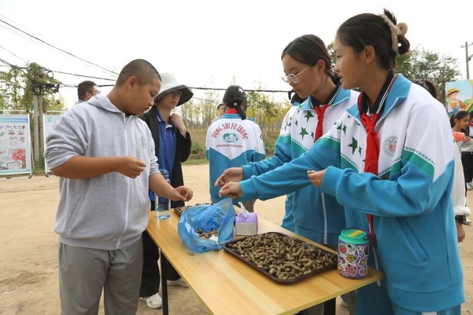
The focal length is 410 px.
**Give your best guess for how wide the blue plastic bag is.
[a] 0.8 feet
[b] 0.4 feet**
a

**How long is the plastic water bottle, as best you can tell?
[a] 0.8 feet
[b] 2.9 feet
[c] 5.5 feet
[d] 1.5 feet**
a

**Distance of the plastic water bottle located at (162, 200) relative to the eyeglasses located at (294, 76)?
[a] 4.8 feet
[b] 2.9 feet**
b

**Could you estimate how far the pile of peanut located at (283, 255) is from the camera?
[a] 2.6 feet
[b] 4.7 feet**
b

